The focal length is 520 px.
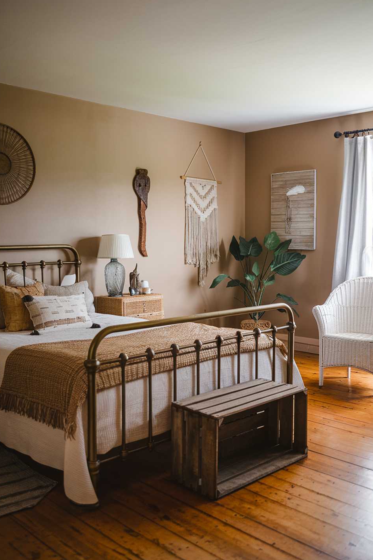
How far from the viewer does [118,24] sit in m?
3.11

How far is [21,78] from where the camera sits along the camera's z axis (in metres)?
4.13

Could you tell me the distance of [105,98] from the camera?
15.7ft

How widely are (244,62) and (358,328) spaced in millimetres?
2606

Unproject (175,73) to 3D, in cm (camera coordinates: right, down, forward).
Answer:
(-9, -160, 407)

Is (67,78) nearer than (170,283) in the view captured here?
Yes

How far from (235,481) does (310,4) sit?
260cm

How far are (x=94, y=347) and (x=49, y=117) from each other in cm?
290

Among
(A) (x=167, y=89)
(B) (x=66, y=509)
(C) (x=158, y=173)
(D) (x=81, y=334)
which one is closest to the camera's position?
(B) (x=66, y=509)

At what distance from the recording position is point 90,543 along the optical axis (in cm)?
220

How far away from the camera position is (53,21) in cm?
306

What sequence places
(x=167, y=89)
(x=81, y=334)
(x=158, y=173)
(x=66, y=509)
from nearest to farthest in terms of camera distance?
(x=66, y=509), (x=81, y=334), (x=167, y=89), (x=158, y=173)

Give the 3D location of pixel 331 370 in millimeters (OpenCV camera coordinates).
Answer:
(1459, 910, 5261)

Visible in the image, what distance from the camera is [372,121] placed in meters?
5.36

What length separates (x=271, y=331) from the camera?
11.0 ft

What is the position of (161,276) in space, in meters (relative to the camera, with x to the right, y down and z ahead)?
(-0.27, -0.04, 5.67)

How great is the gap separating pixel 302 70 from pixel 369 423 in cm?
267

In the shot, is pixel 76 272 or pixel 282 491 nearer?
pixel 282 491

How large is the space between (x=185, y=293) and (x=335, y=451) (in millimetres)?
3028

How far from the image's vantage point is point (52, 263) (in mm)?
4620

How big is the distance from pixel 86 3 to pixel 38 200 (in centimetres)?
204

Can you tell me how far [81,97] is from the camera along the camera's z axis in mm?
4771

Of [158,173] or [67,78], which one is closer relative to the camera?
[67,78]
